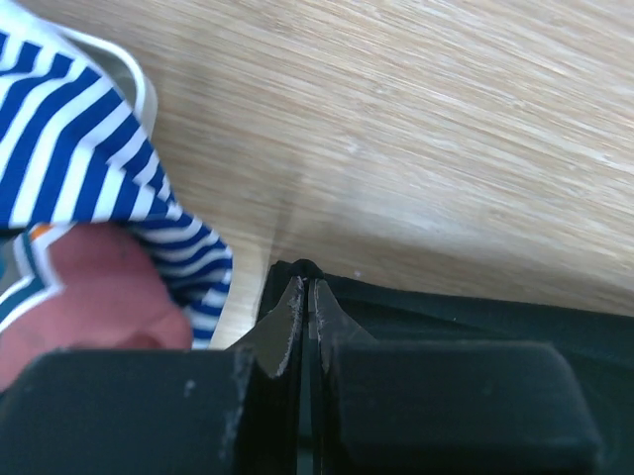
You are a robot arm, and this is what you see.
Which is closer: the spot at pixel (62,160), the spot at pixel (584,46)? the spot at pixel (62,160)
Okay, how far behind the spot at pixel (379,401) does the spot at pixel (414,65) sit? approx. 6.6in
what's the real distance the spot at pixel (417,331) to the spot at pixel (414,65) approx. 5.8in
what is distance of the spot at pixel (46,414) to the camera approx. 1.2in
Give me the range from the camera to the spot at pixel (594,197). approx. 9.2in
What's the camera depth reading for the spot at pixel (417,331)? approx. 9.0in
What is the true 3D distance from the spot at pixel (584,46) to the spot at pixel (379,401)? approx. 10.1in
